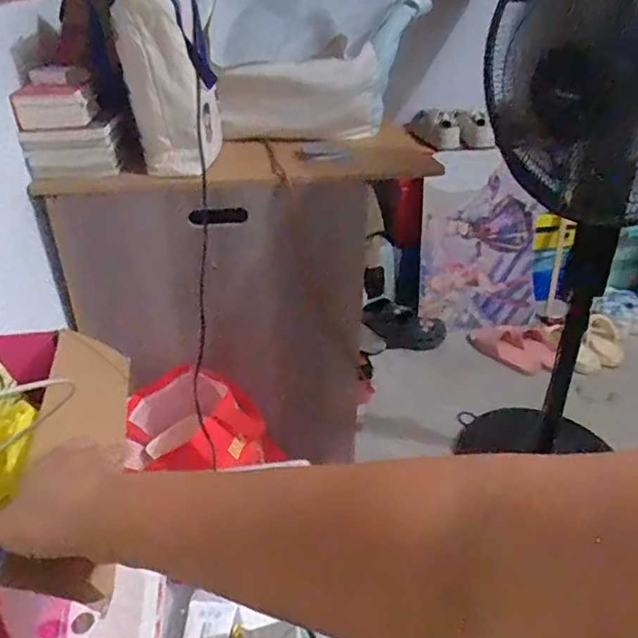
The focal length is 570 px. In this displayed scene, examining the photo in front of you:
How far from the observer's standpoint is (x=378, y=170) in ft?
3.890

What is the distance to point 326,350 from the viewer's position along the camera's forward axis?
1.278m

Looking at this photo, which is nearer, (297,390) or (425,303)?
(297,390)

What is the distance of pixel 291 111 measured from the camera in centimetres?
127.2

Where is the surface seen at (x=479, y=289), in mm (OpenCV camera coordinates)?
(509, -94, 1824)

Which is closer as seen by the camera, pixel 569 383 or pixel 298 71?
pixel 298 71

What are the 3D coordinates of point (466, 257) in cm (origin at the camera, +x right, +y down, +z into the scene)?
(46.1, -19.4, 178.6)

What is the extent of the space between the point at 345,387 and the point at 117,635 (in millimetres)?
846

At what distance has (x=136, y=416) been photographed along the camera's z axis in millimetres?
1159

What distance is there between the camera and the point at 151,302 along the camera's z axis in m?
1.123

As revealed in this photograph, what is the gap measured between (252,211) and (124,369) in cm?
55.8

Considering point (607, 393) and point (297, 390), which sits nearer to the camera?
point (297, 390)

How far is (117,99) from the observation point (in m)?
0.964

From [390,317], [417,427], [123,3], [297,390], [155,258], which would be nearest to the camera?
[123,3]

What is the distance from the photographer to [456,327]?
6.037 ft

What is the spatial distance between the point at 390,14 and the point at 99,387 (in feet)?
3.499

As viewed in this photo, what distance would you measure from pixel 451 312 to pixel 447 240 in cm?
23.3

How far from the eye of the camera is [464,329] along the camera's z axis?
5.802 feet

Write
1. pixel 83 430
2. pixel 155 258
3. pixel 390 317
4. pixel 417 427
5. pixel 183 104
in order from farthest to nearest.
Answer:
pixel 390 317
pixel 417 427
pixel 155 258
pixel 183 104
pixel 83 430

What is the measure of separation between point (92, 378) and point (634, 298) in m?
1.832

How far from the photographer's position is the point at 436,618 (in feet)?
0.801

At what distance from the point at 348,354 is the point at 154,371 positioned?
421mm

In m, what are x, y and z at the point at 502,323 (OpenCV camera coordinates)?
(0.586, 0.014, 1.836)
